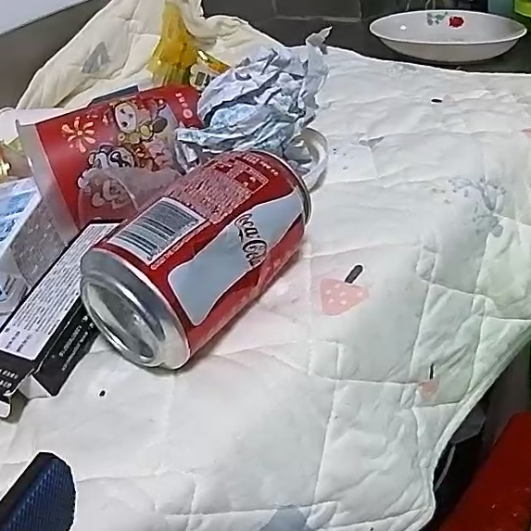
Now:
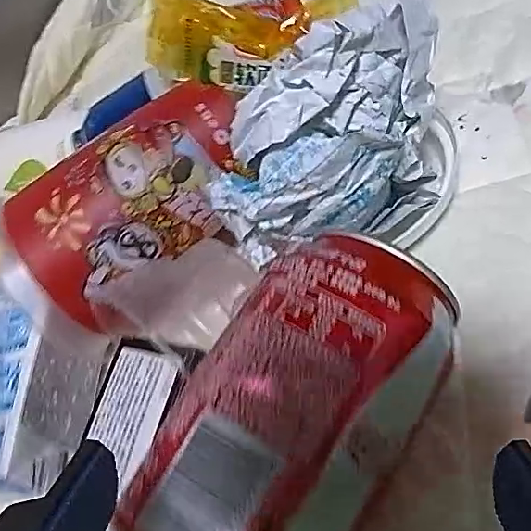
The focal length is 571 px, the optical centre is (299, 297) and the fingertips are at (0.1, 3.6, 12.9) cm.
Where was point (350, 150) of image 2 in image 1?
[264, 113]
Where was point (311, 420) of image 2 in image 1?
[221, 208]
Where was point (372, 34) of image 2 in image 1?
[289, 62]
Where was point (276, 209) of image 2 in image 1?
[215, 141]
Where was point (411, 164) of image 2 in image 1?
[296, 138]
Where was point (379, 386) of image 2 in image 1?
[261, 204]
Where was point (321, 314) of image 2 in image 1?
[234, 168]
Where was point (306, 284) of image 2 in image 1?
[229, 158]
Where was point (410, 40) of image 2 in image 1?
[309, 70]
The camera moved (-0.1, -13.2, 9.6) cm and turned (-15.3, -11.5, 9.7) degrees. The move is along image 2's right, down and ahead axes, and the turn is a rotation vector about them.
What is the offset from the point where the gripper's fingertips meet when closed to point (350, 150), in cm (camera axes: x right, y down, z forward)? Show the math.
Match in image 1: (264, 113)
Lens distortion: small
Without the rotation = (264, 113) rotated by (15.3, 11.5, -9.7) degrees = (333, -77)
Parallax in y = -77 - 150 = -227 px
Pixels from centre = -77 - 297 = -374 px
Depth = (focal length * move down - pixels from centre * move ahead) / parallax = (571 * (-13.2) - (-374) * 9.6) / (-227) = (-7537.2 - (-3590.4)) / (-227) = -3946.8 / (-227) = 17.4 cm
Right of the camera = (x - centre x) * depth / focal length = (350 - 299) * 17.4 / 571 = 1.6 cm
Down from the camera = (y - centre y) * depth / focal length = (150 - 297) * 17.4 / 571 = -4.5 cm
Offset = (right, down, depth) - fingertips = (1.6, -4.5, 17.4) - (0.1, 3.6, 12.9) = (1.5, -8.1, 4.5) cm
Would the fingertips close on that exact spot? no
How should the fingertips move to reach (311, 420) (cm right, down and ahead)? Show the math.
Match in image 1: (221, 208)
Lens distortion: small
Without the rotation = (221, 208) rotated by (15.3, 11.5, -9.7) degrees = (306, 49)
Parallax in y = 49 - 420 = -371 px
Pixels from centre = 49 - 297 = -248 px
Depth = (focal length * move down - pixels from centre * move ahead) / parallax = (571 * (-13.2) - (-248) * 9.6) / (-371) = (-7537.2 - (-2380.8)) / (-371) = -5156.4 / (-371) = 13.9 cm
Right of the camera = (x - centre x) * depth / focal length = (311 - 299) * 13.9 / 571 = 0.3 cm
Down from the camera = (y - centre y) * depth / focal length = (420 - 297) * 13.9 / 571 = 3.0 cm
Offset = (right, down, depth) - fingertips = (0.3, 3.0, 13.9) - (0.1, 3.6, 12.9) = (0.2, -0.6, 1.0) cm
Would the fingertips close on that exact spot? maybe
